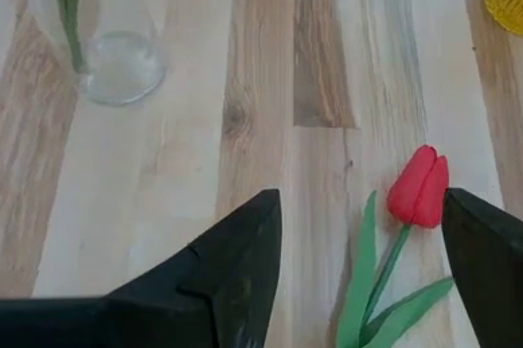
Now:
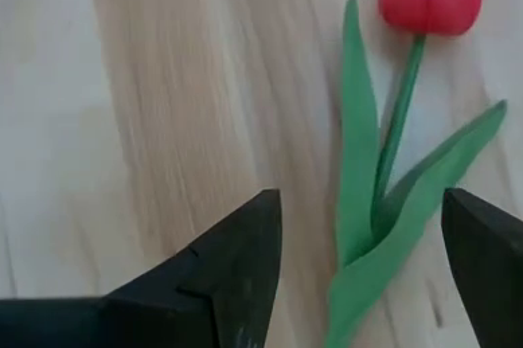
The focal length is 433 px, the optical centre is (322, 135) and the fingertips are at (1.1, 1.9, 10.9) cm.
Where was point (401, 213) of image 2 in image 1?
[377, 332]
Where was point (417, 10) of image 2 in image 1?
[408, 210]
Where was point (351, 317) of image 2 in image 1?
out of view
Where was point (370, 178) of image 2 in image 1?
[364, 302]
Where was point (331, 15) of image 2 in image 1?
[358, 199]
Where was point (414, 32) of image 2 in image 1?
[405, 222]
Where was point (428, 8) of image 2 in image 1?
[414, 210]
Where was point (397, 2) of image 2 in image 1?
[398, 203]
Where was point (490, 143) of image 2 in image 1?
[441, 299]
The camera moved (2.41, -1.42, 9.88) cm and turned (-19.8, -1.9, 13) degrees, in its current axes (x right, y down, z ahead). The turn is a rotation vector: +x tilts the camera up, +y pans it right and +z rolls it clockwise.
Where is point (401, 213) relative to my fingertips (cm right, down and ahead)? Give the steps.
Same point in image 1: (377, 332)
Lens distortion: small
Without the rotation = (377, 332) rotated by (19.8, 1.9, -13) degrees = (410, 155)
Disparity in y = 155 − 213 = -58 px
Pixels from centre = 155 − 135 = 20 px
Depth = (focal length × move down − pixels from centre × move ahead) ÷ disparity = (433 × (-1.42) − 20 × 9.88) ÷ (-58) = (-614.86 − 197.6) ÷ (-58) = -812.46 ÷ (-58) = 14.0 cm
Right of the camera = (x − centre x) × depth ÷ focal length = (401 − 322) × 14.0 ÷ 433 = 2.6 cm
Down from the camera = (y − centre y) × depth ÷ focal length = (213 − 135) × 14.0 ÷ 433 = 2.5 cm
Offset = (right, down, depth) − fingertips = (2.6, 2.5, 14.0) − (1.1, 1.9, 10.9) = (1.5, 0.6, 3.1) cm
Would closing now pinch that exact spot? no
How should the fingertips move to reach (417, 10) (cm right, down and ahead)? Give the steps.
Same point in image 1: (408, 210)
Lens distortion: small
Without the rotation = (408, 210) rotated by (19.8, 1.9, -13) degrees = (422, 37)
Disparity in y = 37 − 10 = 27 px
Pixels from centre = 37 − 135 = -98 px
Depth = (focal length × move down − pixels from centre × move ahead) ÷ disparity = (433 × (-1.42) − (-98) × 9.88) ÷ 27 = (-614.86 − (-968.24)) ÷ 27 = 353.38 ÷ 27 = 13.1 cm
Right of the camera = (x − centre x) × depth ÷ focal length = (417 − 322) × 13.1 ÷ 433 = 2.9 cm
Down from the camera = (y − centre y) × depth ÷ focal length = (10 − 135) × 13.1 ÷ 433 = -3.8 cm
Offset = (right, down, depth) − fingertips = (2.9, -3.8, 13.1) − (1.1, 1.9, 10.9) = (1.8, -5.7, 2.2) cm
Would closing now pinch that exact spot? no
